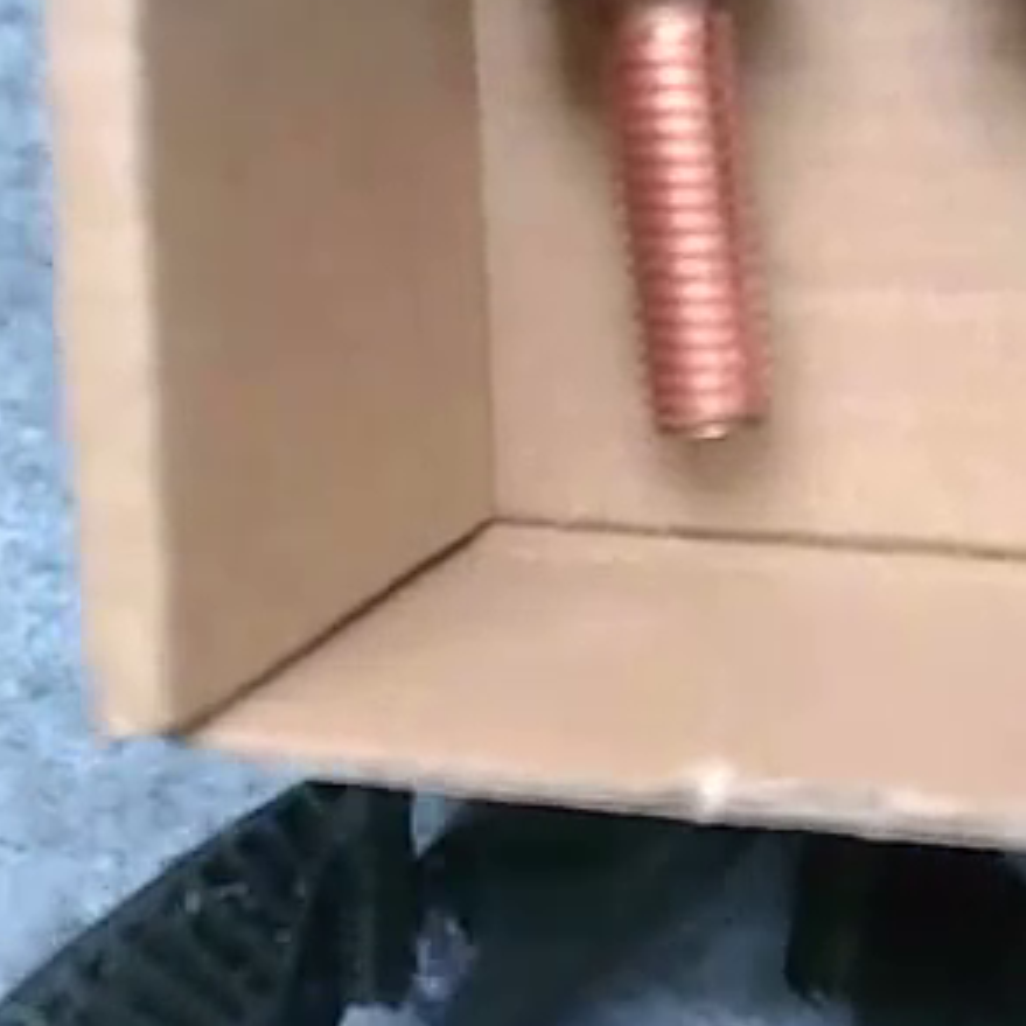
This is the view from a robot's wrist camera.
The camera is 4.6 inches above the tabletop.
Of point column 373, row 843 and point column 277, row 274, point column 277, row 274 is higher.
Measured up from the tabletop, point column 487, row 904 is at 0.6 inches.
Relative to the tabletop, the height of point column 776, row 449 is 0.0 inches.
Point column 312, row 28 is 1.2 inches above the tabletop.
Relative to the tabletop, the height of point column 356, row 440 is 1.1 inches.
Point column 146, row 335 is 2.0 inches above the tabletop.
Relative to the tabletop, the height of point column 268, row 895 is 0.8 inches.
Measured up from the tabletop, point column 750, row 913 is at 0.0 inches.
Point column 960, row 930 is 0.6 inches above the tabletop.
